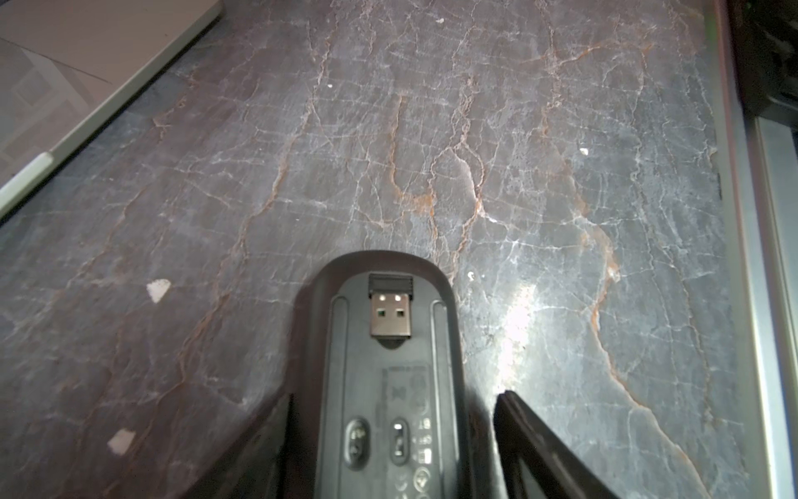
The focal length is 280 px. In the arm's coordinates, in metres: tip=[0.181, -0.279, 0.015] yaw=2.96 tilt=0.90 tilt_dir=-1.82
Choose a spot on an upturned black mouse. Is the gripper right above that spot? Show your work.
Upturned black mouse: at (389, 389)
Where the gripper would land: (396, 405)
Offset right in the picture ≈ -0.003 m
Offset up in the picture ≈ 0.006 m
Picture right, in the arm's axes = (cos(yaw), sin(yaw)) = (cos(2.96), sin(2.96)) = (-0.984, 0.181)
Picture up, in the arm's axes = (-sin(yaw), cos(yaw)) = (-0.181, -0.984)
Move = offset right * picture right + offset up * picture up = -0.003 * (-0.984, 0.181) + 0.006 * (-0.181, -0.984) = (0.002, -0.006) m
Target = tip + move = (0.181, -0.279) + (0.002, -0.006) = (0.183, -0.285) m
Length of the move = sqrt(0.002^2 + (-0.006)^2) = 0.006 m
Lined up (within 0.02 m)? 0.006 < 0.02, so yes
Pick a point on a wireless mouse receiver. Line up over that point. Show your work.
Wireless mouse receiver: at (390, 311)
Where the gripper would land: (396, 405)
Offset right in the picture ≈ -0.004 m
Offset up in the picture ≈ 0.026 m
Picture right, in the arm's axes = (cos(yaw), sin(yaw)) = (cos(2.96), sin(2.96)) = (-0.984, 0.181)
Picture up, in the arm's axes = (-sin(yaw), cos(yaw)) = (-0.181, -0.984)
Move = offset right * picture right + offset up * picture up = -0.004 * (-0.984, 0.181) + 0.026 * (-0.181, -0.984) = (-0.001, -0.026) m
Target = tip + move = (0.181, -0.279) + (-0.001, -0.026) = (0.180, -0.305) m
Length of the move = sqrt((-0.001)^2 + (-0.026)^2) = 0.026 m
Lined up to begin with (within 0.02 m)? 0.026 >= 0.02, so no
